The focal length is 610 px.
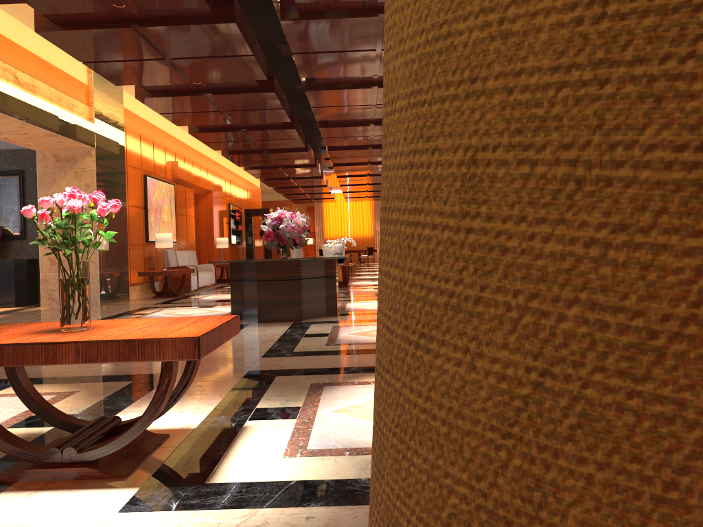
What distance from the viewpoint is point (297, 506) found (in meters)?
1.97

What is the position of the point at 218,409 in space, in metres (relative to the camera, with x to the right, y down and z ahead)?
(-0.71, 0.91, 3.24)

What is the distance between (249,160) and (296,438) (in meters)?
14.0

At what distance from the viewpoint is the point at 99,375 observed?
14.2 ft

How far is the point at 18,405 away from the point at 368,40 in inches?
212

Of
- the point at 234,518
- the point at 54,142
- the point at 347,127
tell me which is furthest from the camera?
the point at 347,127

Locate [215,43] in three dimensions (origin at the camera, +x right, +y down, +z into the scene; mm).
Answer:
(-1589, -2283, 7095)

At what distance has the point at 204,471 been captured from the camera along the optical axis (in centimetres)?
232

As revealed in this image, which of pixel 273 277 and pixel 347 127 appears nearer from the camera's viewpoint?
pixel 273 277

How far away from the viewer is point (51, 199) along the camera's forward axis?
95.3 inches

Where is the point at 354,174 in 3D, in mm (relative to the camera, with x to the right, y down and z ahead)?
(102, -2139, 20153)

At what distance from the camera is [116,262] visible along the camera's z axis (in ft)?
37.0

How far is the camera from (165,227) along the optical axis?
1420cm

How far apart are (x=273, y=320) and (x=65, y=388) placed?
3.35 m

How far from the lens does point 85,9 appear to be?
623 centimetres

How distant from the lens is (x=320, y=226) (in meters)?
34.7

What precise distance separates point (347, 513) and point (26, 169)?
11761 millimetres

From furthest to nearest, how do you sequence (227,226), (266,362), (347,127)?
(227,226) > (347,127) > (266,362)

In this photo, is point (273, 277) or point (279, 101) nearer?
point (273, 277)

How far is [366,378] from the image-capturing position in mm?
3872

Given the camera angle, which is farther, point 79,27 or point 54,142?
point 54,142

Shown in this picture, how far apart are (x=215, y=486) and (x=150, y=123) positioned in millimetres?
12632

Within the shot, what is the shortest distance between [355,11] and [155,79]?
3398 mm
